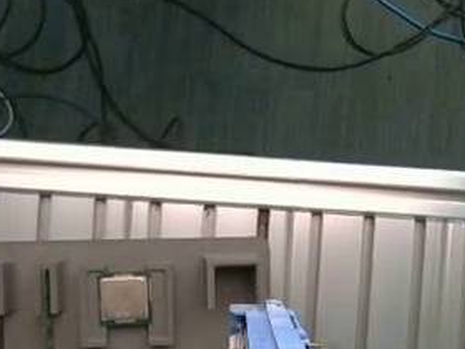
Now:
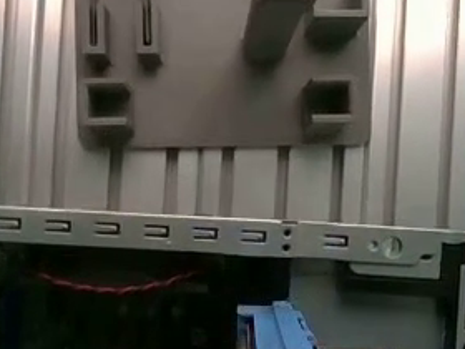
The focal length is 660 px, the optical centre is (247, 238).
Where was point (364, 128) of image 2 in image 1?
out of view
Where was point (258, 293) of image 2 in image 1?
out of view
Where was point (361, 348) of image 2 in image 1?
out of view
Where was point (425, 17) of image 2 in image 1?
out of view
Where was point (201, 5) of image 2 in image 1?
out of view
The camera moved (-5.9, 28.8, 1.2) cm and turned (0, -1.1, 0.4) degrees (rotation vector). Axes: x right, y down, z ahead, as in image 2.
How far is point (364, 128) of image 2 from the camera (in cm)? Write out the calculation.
In image 1: out of view, so can't triangulate
Depth ≈ 47.7 cm
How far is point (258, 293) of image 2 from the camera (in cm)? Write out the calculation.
In image 1: out of view, so can't triangulate
Depth ≈ 45.1 cm
